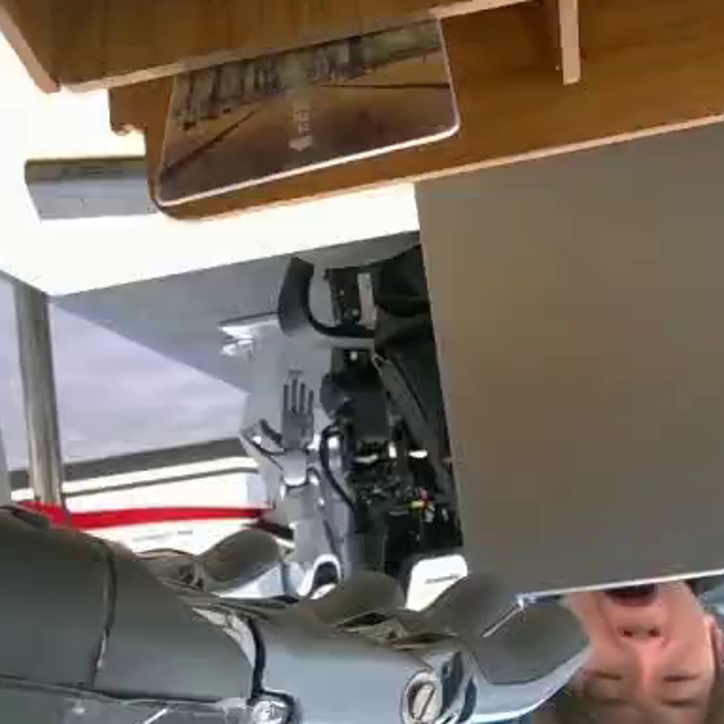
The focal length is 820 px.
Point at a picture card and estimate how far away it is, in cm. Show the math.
Pixel: (309, 110)
Endpoints: (161, 144), (451, 74)
Apparent size = sqrt((451 - 161)^2 + (144 - 74)^2) = 298 px
True size: about 5.4 cm
Depth = focal length * true size / apparent size = 820 * 5.4 / 298 = 14.9 cm
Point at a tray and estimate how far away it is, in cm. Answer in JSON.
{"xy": [707, 38], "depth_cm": 16.9}
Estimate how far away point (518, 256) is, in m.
0.373
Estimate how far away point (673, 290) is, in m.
0.355
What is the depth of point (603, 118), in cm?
17.1
